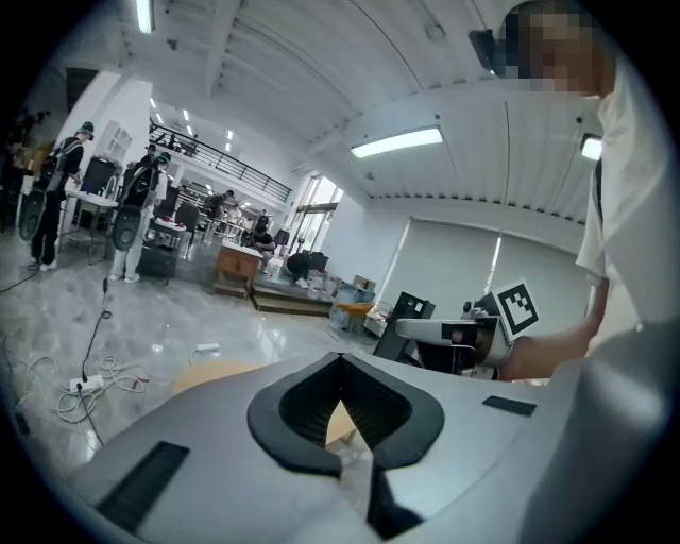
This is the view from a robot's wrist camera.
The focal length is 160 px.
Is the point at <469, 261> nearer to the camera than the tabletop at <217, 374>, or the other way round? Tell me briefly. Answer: The tabletop at <217, 374> is nearer.
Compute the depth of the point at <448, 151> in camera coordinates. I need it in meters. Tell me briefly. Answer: Around 1.53 m.
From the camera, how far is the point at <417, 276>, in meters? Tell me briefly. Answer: 2.89 m, roughly.
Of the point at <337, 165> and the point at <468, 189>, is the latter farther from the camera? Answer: no
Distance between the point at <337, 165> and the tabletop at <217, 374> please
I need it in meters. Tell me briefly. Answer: Somewhere around 3.59 m.
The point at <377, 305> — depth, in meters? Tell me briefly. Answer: The point at <377, 305> sits about 3.26 m away.
